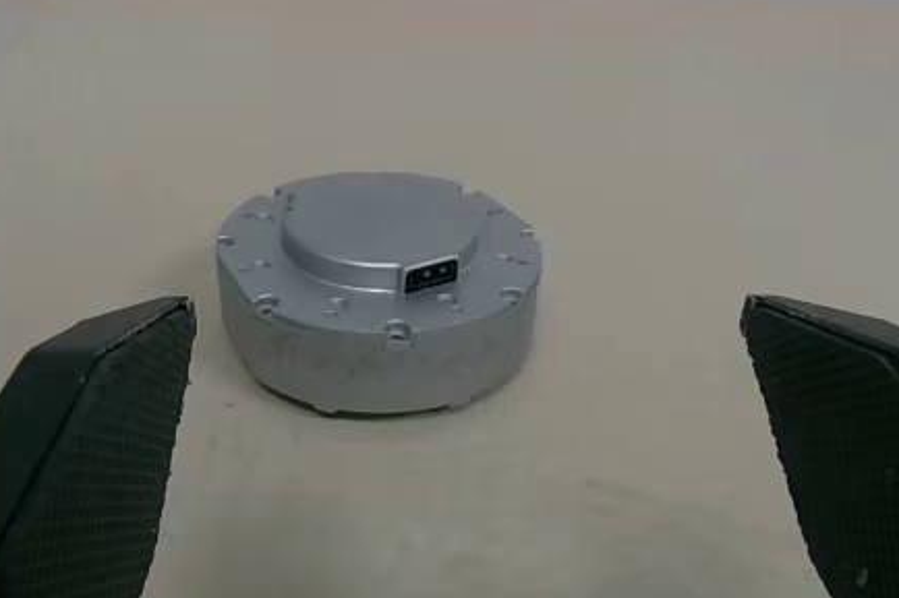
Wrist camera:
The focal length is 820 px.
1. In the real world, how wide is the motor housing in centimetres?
8.4
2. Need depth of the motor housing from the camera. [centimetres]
21.0
